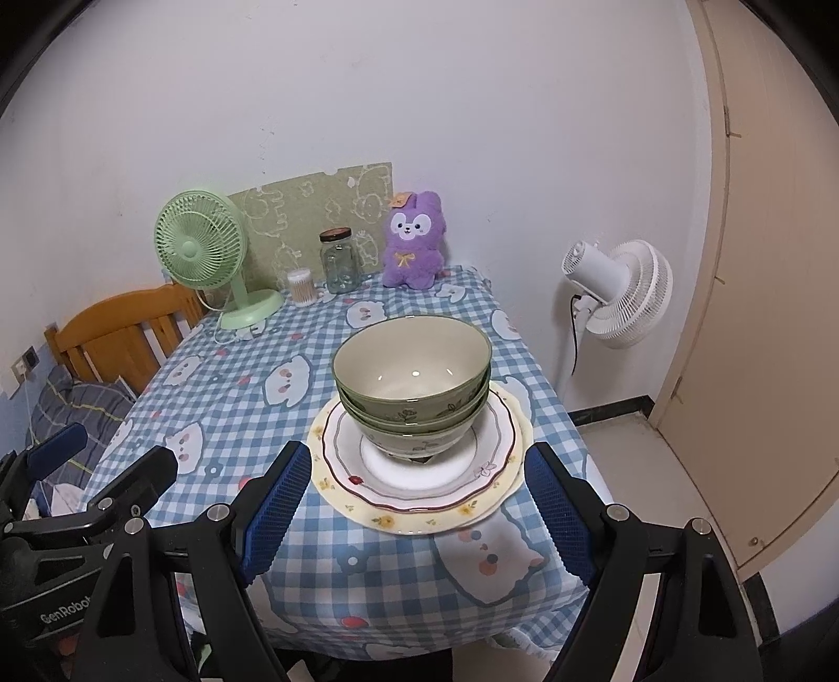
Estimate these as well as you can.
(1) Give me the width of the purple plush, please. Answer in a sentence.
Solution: The real-world width of the purple plush is close to 12.1 cm.
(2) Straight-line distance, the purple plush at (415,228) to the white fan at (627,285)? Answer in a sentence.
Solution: The distance from the purple plush at (415,228) to the white fan at (627,285) is 50.8 cm.
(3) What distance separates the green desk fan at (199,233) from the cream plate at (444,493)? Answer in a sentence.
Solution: The cream plate at (444,493) lies at a distance from the green desk fan at (199,233) of about 58.8 cm.
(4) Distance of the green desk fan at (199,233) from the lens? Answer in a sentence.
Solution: The green desk fan at (199,233) lies at roughly 46.4 cm from the camera.
